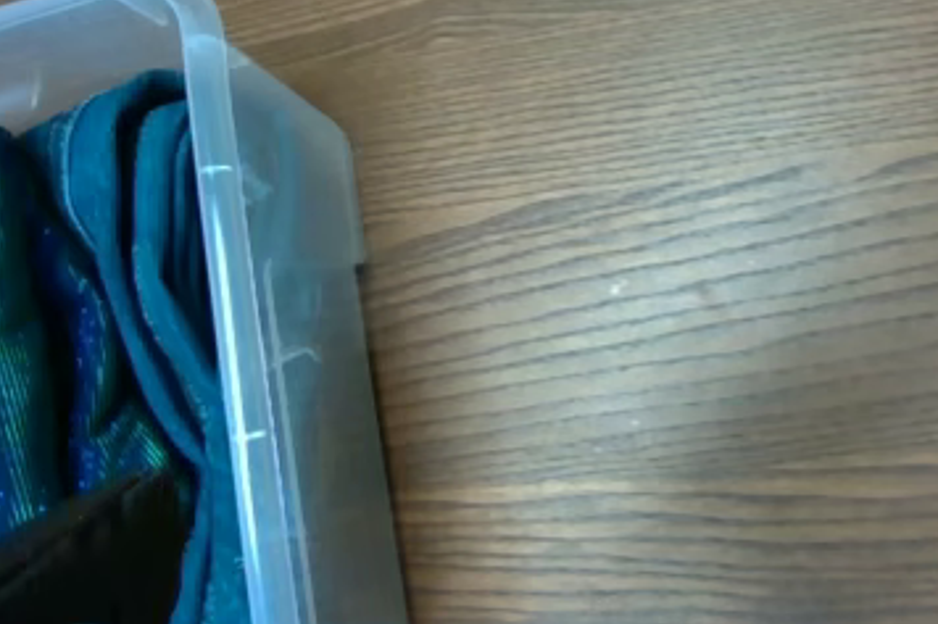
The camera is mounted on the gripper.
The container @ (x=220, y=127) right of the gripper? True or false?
False

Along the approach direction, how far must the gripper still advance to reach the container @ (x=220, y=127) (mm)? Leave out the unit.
177

